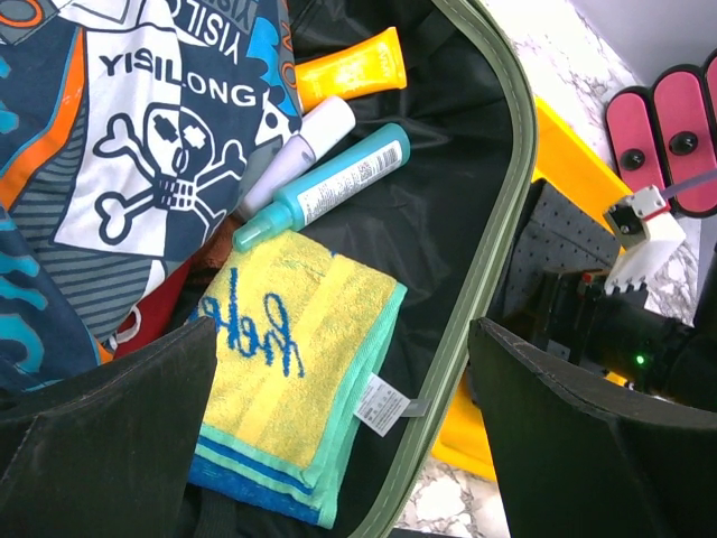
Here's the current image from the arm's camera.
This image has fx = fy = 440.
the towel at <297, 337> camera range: 11.7 inches
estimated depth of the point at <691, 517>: 2.1 inches
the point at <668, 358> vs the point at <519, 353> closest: The point at <519, 353>
